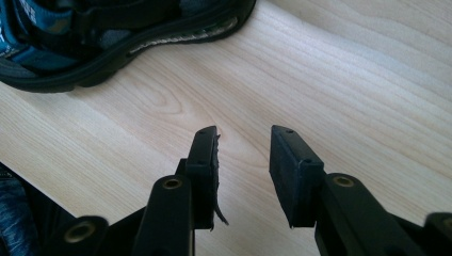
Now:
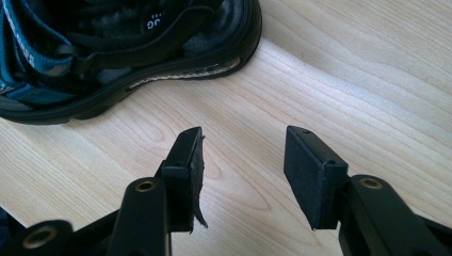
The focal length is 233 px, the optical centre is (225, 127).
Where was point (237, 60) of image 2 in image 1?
[234, 19]
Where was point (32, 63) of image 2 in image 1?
[34, 19]
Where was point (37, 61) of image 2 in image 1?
[39, 15]
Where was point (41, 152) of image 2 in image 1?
[49, 121]
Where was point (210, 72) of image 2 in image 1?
[208, 33]
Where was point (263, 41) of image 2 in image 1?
[261, 1]
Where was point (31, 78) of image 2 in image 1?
[34, 41]
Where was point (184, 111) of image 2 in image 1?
[185, 75]
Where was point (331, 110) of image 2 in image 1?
[329, 67]
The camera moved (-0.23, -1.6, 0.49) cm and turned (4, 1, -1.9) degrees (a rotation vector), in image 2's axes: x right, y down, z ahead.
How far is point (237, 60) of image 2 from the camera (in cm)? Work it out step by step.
In image 1: (234, 19)
Lens distortion: small
Without the rotation = (234, 19) rotated by (-4, -1, 1.9) degrees = (233, 39)
Disparity in y = 39 - 60 = -21 px
Pixels from centre = 39 - 127 = -88 px
Depth = (focal length × move down - pixels from centre × move ahead) / disparity = (233 × (-1.6) - (-88) × 0.49) / (-21) = (-372.8 - (-43.12)) / (-21) = -329.68 / (-21) = 15.7 cm
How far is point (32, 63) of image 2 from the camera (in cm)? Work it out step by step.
In image 1: (34, 19)
Lens distortion: small
Without the rotation = (34, 19) rotated by (-4, -1, 1.9) degrees = (36, 31)
Disparity in y = 31 - 63 = -32 px
Pixels from centre = 31 - 127 = -96 px
Depth = (focal length × move down - pixels from centre × move ahead) / disparity = (233 × (-1.6) - (-96) × 0.49) / (-32) = (-372.8 - (-47.04)) / (-32) = -325.76 / (-32) = 10.2 cm
